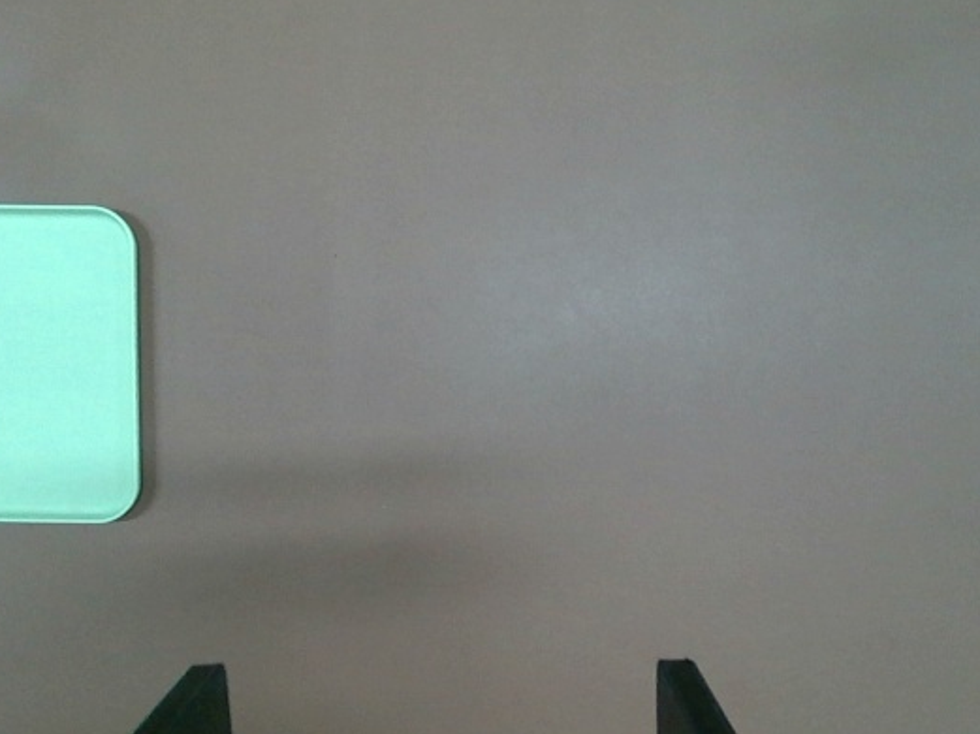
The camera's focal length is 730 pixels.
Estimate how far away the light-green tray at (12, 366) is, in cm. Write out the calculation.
Physical size ≈ 26.4 cm
Opposite edges: (12, 207), (12, 520)
Size in the image = 520 - 207 = 313 px
Depth = focal length * physical size / size in the image = 730 * 26.4 / 313 = 61.6 cm
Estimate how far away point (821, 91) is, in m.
0.602
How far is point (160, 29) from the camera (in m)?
0.598
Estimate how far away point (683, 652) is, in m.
0.628
